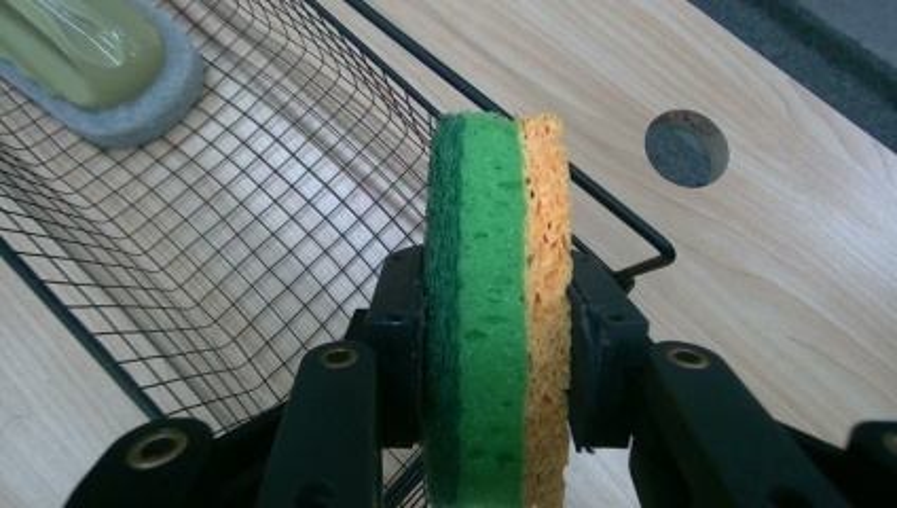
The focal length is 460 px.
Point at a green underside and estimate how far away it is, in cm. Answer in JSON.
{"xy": [477, 200], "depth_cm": 8.1}
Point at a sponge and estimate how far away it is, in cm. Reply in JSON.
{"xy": [496, 246], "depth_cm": 7.9}
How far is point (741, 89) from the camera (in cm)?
27.5
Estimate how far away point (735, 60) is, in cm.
28.0
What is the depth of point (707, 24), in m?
0.286
